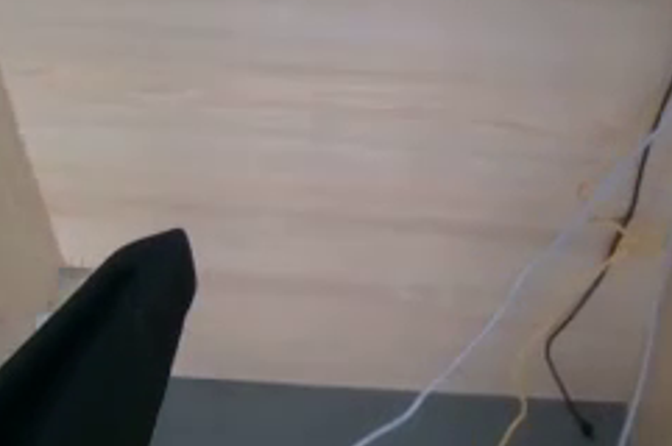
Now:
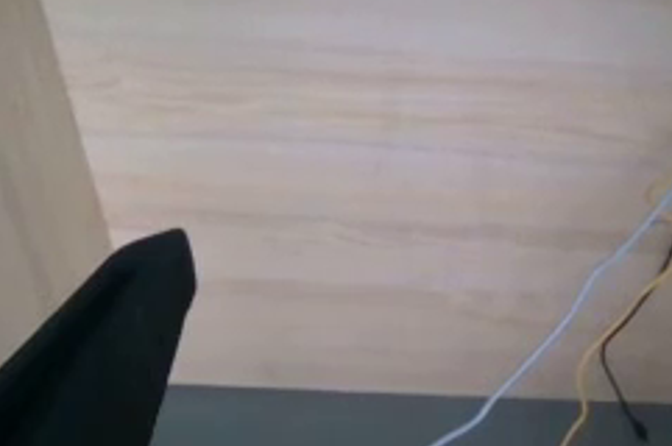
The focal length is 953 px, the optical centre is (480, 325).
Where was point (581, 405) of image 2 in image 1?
[519, 401]
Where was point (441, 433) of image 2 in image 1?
[375, 426]
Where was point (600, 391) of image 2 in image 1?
[542, 388]
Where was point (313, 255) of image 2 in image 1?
[255, 246]
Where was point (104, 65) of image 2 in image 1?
[37, 51]
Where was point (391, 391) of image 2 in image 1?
[338, 385]
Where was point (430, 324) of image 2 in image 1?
[375, 318]
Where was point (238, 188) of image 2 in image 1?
[176, 177]
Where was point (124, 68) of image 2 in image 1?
[56, 55]
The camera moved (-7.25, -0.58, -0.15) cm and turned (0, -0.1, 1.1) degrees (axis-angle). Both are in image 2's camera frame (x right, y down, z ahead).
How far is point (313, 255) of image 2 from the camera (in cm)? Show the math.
Match in image 1: (255, 246)
Lens distortion: small
Corrected for the turn = (255, 246) rotated by (0, 0.1, -1.1) degrees = (255, 250)
Disparity in x = 255 - 313 = -58 px
Pixels from centre = 255 - 480 = -225 px
Depth = (focal length * move right - pixels from centre * move ahead) / disparity = (953 * (-7.25) - (-225) * (-0.15)) / (-58) = (-6909.25 - 33.75) / (-58) = -6943 / (-58) = 119.7 cm
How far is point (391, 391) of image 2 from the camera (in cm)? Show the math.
Match in image 1: (338, 385)
Lens distortion: small
Corrected for the turn = (338, 385) rotated by (0, 0.1, -1.1) degrees = (341, 388)
Disparity in x = 341 - 391 = -50 px
Pixels from centre = 341 - 480 = -139 px
Depth = (focal length * move right - pixels from centre * move ahead) / disparity = (953 * (-7.25) - (-139) * (-0.15)) / (-50) = (-6909.25 - 20.85) / (-50) = -6930.1 / (-50) = 138.6 cm
